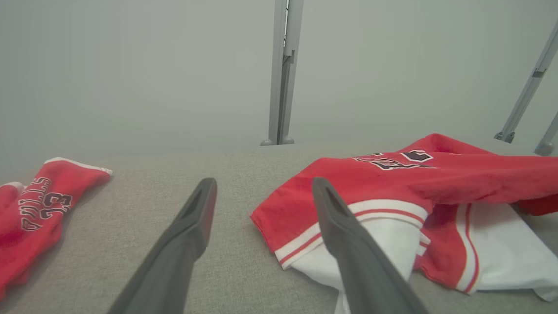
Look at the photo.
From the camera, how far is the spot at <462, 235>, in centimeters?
approximately 21.9 centimeters
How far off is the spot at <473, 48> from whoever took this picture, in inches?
approximately 31.7 inches
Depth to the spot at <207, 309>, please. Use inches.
approximately 6.5 inches
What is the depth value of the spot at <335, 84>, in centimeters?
approximately 75.2 centimeters
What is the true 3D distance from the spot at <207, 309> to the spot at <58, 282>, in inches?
approximately 4.9 inches
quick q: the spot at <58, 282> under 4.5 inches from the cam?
nope
